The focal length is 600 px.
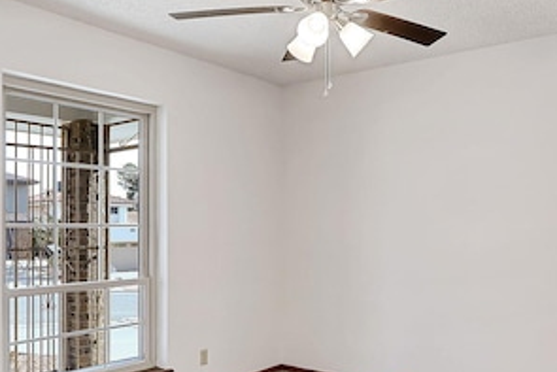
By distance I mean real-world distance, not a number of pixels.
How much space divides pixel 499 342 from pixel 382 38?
217 centimetres

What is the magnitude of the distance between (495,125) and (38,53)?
9.52ft

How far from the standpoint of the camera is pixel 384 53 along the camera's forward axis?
4241mm

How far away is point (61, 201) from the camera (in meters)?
3.73

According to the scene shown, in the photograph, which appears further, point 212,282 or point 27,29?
point 212,282

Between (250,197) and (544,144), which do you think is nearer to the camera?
(544,144)

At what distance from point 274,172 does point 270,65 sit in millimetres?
968

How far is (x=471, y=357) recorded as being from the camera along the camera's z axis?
404 centimetres

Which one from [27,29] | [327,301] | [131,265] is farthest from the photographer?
[327,301]

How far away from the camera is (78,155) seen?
12.7ft

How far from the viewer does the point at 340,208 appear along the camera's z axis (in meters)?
4.80

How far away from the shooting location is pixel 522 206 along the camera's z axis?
387 cm

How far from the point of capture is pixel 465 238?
411 cm

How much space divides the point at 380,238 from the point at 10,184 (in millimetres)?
2600

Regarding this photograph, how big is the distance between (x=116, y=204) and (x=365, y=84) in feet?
6.90

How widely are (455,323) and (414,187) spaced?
102 cm

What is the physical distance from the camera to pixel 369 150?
4.66 metres

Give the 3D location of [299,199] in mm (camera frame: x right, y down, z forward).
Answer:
(182, 121, 5073)

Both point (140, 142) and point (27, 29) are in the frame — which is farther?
point (140, 142)

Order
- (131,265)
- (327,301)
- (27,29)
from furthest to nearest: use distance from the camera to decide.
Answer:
(327,301) > (131,265) > (27,29)

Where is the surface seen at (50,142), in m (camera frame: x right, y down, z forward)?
(-1.39, -0.26, 3.70)

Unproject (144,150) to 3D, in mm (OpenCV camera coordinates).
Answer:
(-935, -243, 4232)

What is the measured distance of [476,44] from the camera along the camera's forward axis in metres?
4.03
